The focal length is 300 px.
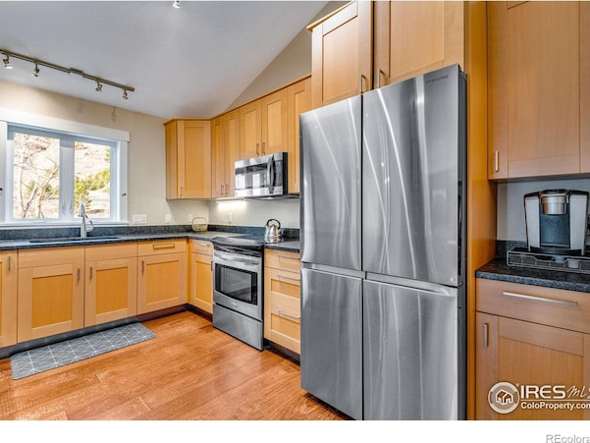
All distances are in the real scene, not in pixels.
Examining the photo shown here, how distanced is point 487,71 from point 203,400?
8.32 feet

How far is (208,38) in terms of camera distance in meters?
2.99

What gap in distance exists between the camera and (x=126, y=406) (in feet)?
6.08

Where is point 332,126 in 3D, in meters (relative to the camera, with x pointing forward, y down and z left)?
(1.74, -0.55, -0.21)

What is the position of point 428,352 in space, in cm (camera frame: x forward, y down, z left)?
(139, 60, -62)

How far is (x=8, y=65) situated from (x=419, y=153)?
11.0ft

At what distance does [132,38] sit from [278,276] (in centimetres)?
251

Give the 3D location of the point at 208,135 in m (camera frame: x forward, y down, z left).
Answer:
(3.69, -1.06, 1.06)

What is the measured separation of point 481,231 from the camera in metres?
1.54

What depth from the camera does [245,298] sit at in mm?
2739

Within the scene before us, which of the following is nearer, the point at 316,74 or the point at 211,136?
the point at 316,74

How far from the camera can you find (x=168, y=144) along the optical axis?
3872mm

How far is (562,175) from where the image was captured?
1.48 meters

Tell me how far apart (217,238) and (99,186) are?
1.65 m

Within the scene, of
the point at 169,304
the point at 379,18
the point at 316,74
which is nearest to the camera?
the point at 379,18

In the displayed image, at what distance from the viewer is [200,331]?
3.02 metres

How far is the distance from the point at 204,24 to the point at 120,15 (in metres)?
0.70

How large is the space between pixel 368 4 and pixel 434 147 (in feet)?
3.37

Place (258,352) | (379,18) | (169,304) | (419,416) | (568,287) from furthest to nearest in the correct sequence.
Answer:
1. (169,304)
2. (258,352)
3. (379,18)
4. (419,416)
5. (568,287)

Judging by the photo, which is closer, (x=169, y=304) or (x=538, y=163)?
(x=538, y=163)

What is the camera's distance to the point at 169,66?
316 cm

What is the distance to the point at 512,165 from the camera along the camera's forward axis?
1.55 metres

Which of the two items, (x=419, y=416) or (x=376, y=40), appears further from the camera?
(x=376, y=40)
